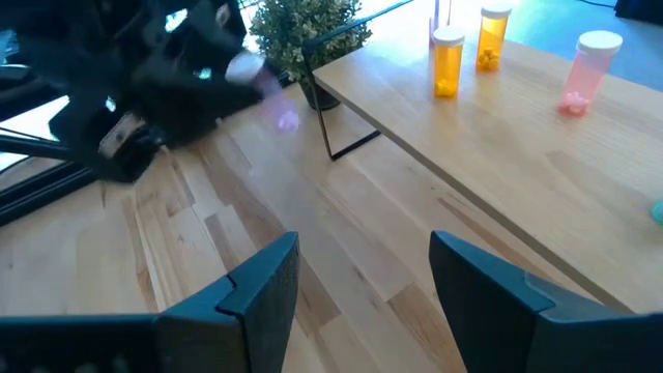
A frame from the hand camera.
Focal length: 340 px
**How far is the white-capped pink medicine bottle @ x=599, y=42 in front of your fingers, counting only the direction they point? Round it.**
about 17 cm

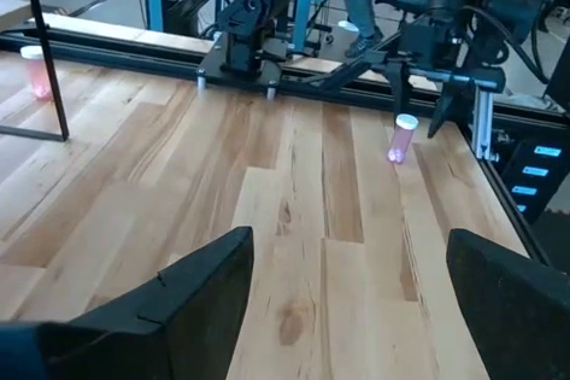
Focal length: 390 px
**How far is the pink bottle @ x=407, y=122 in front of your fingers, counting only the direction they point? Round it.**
about 39 cm

